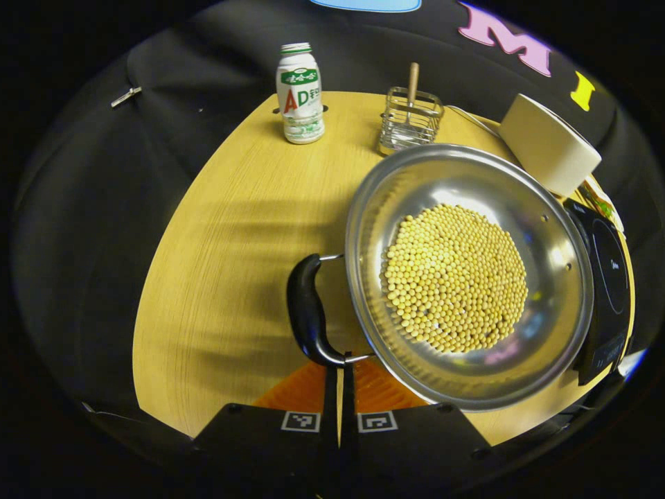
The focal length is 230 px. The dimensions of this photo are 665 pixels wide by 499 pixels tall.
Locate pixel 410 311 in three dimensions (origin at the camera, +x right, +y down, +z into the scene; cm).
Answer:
(6.8, 6.2, 18.2)

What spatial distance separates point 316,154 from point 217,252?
0.672ft

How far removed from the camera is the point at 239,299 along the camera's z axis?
19.7cm

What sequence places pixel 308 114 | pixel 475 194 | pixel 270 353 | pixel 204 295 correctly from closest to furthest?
pixel 270 353, pixel 204 295, pixel 475 194, pixel 308 114

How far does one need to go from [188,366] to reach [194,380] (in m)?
0.016

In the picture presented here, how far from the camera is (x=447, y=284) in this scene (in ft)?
0.634

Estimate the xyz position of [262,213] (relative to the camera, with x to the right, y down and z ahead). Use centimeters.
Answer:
(-8.2, -4.8, 24.8)

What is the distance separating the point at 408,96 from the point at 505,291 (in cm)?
33.2

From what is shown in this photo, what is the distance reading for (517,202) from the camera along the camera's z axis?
0.202 m

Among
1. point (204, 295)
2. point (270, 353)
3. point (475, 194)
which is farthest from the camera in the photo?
point (475, 194)

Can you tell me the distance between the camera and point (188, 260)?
21.3 centimetres

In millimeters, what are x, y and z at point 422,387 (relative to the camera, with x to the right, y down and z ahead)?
(55, 97, 106)

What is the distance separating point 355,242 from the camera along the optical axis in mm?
150

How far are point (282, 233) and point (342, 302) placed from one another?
103 millimetres

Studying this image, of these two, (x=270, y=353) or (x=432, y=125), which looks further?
(x=432, y=125)

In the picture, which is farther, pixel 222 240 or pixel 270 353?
pixel 222 240

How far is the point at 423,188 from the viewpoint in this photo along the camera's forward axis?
0.222 metres

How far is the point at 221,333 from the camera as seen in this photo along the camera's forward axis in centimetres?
17.9

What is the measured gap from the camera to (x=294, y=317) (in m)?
0.121

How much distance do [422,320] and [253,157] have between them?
32.5 cm

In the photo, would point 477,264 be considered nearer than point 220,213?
Yes

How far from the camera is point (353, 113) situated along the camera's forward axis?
374 mm

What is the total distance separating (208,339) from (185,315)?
40 mm
